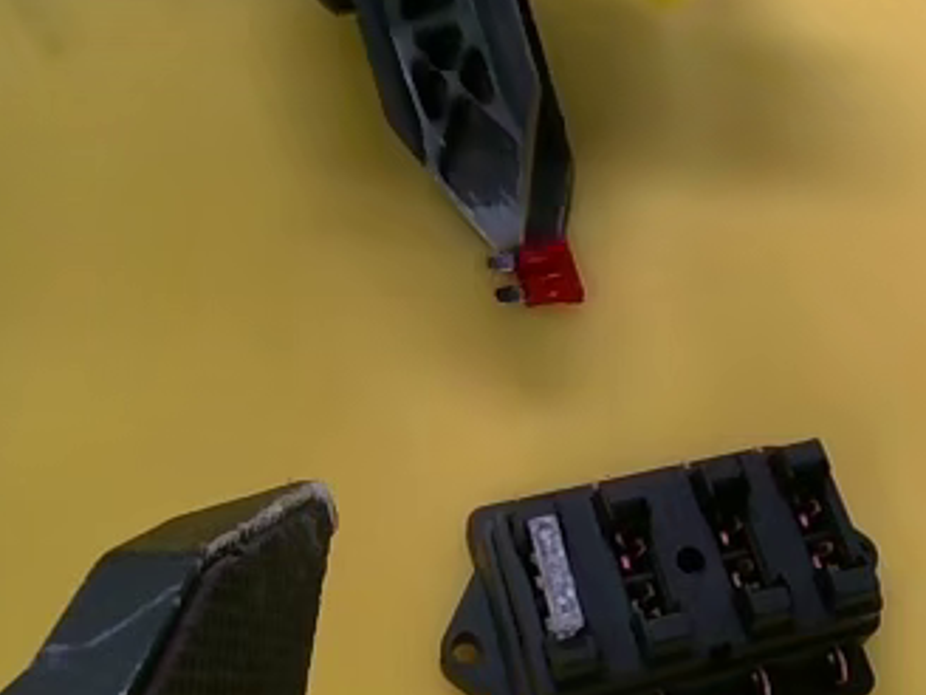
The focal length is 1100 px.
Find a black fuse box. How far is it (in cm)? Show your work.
Pixel: (681, 608)
Edges: (441, 665), (877, 568)
Span in the image = sqrt((877 - 441)**2 + (665 - 568)**2) = 447 px
True span ~ 7.6 cm
Depth = focal length * true span / span in the image = 1100 * 7.6 / 447 = 18.7 cm
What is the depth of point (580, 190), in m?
0.245
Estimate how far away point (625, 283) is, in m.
0.238
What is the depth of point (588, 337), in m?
0.230
